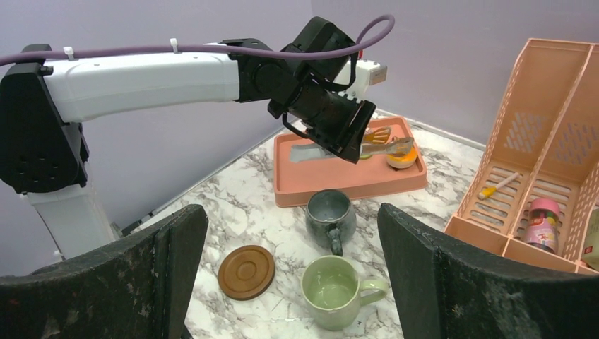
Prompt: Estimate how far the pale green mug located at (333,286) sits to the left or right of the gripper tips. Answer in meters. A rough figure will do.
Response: right: 0.06 meters

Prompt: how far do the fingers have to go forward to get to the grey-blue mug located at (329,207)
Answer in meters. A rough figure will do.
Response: 0.23 meters

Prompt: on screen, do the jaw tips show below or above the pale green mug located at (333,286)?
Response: above

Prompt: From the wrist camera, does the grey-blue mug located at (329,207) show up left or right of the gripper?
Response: right

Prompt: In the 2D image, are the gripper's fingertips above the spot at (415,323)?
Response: yes

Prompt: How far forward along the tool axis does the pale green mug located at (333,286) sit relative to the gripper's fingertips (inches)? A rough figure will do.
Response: 4 inches

